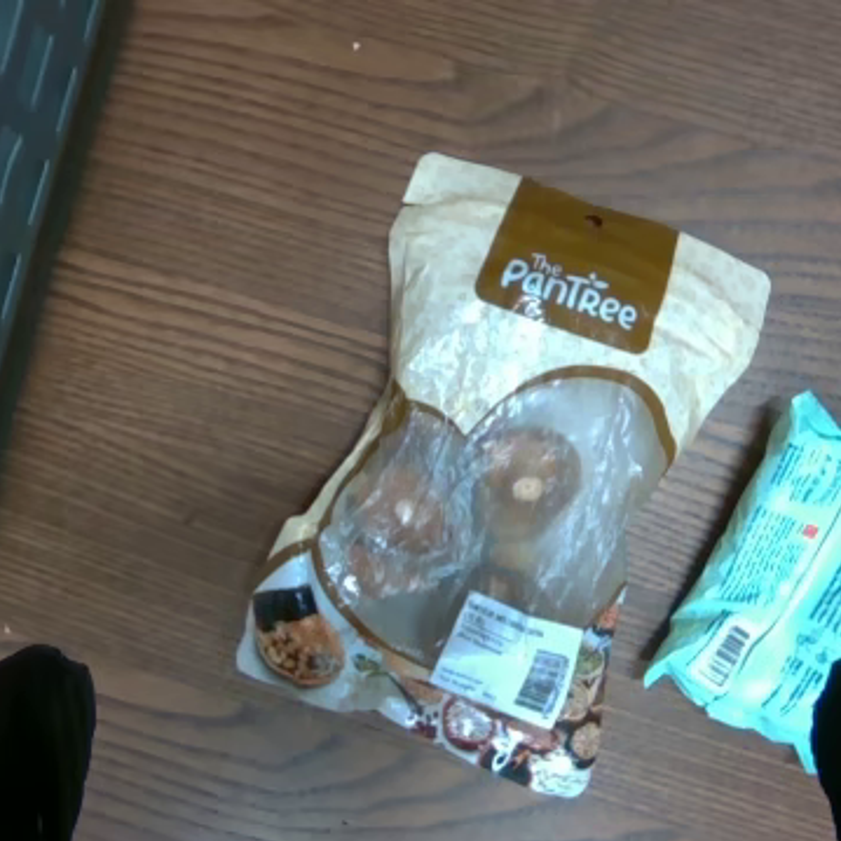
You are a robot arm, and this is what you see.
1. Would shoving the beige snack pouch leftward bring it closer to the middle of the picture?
Yes
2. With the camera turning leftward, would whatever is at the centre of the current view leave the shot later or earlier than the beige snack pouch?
Later
